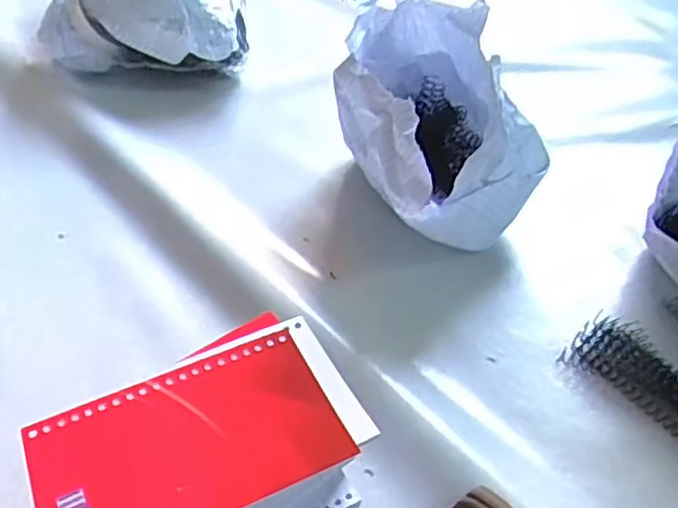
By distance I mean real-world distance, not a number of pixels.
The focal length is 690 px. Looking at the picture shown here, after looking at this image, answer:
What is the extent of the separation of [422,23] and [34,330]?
16.78 inches

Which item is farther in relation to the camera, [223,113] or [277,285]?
[223,113]

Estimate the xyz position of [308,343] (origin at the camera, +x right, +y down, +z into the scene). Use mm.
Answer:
(-15, 43, 330)

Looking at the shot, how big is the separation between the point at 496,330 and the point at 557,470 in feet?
0.39

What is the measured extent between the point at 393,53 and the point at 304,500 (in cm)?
41.6

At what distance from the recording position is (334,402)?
0.995 ft

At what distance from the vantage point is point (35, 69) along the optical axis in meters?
0.74

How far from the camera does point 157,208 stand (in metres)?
0.60

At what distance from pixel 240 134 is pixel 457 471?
0.41 metres

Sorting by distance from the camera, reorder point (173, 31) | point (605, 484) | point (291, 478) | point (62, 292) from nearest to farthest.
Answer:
1. point (291, 478)
2. point (605, 484)
3. point (62, 292)
4. point (173, 31)

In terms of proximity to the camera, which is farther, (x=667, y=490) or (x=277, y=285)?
(x=277, y=285)

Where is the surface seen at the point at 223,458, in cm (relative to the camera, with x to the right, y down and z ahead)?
(-4.9, 8.7, 28.4)

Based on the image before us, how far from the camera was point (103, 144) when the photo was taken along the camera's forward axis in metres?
0.67

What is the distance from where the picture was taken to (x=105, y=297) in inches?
21.21

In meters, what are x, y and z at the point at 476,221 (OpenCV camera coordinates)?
(0.105, -0.025, 0.532)

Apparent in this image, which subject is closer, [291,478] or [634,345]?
[291,478]

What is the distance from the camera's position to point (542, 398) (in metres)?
0.47

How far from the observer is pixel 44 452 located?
286 millimetres

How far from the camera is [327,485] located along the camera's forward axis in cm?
33.8

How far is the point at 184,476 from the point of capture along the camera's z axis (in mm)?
279

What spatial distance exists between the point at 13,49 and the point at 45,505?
68.5 cm

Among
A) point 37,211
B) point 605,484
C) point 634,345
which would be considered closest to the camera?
point 605,484

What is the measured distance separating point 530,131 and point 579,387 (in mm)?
191
